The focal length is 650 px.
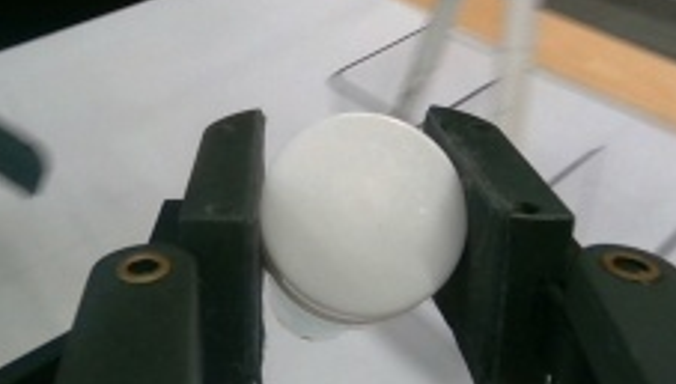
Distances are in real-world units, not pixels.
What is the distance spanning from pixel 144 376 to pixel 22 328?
0.277 meters

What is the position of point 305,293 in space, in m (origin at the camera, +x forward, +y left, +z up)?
(0.084, 0.004, -0.013)

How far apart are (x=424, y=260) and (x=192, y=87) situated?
1.244 feet

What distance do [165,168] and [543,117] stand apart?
21.7 centimetres

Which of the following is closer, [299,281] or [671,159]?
[299,281]

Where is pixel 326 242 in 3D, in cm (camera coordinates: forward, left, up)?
(8.4, 0.2, -0.6)

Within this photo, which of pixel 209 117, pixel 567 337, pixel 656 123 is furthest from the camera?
pixel 209 117

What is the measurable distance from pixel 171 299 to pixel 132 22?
0.500m

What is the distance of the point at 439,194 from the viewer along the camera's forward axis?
87mm

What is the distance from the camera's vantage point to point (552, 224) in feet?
0.246

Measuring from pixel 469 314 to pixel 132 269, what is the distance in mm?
42

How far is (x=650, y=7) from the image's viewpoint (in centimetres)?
172.0

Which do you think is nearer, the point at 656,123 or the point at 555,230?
the point at 555,230

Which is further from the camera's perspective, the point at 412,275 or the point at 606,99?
the point at 606,99

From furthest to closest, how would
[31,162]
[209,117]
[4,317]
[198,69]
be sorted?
[198,69] → [209,117] → [4,317] → [31,162]

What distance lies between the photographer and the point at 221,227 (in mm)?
74

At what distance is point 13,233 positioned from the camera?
13.37 inches

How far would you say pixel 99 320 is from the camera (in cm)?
6.0

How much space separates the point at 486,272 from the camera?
0.259 ft

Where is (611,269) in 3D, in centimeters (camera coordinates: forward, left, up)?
(7.1, -2.8, -0.8)

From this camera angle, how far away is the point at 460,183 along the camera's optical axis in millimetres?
89

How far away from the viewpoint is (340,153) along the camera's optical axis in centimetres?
8.8

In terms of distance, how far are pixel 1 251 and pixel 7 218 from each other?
26mm
